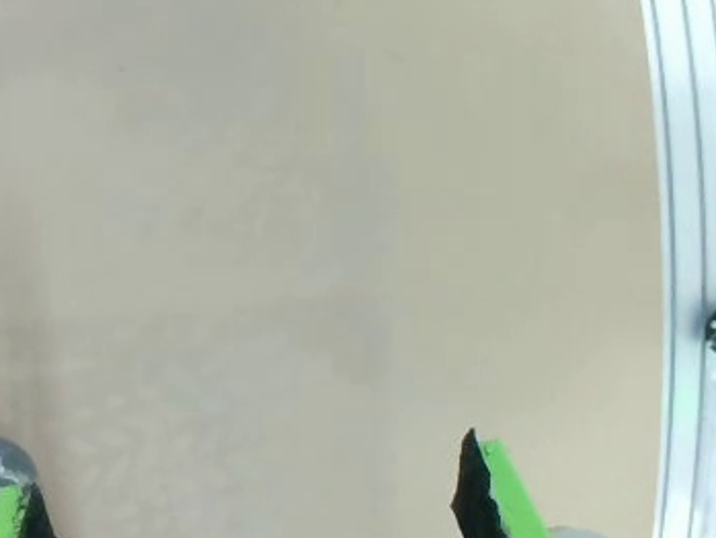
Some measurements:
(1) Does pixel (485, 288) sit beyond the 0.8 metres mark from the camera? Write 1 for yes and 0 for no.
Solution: 0
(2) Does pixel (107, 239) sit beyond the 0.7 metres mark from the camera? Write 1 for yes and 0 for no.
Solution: 0
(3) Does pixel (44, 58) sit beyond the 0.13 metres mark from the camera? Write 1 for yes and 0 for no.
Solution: 1
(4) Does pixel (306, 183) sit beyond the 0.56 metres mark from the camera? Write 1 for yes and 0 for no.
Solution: 0
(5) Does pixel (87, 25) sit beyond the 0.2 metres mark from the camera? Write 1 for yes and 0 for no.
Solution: 1
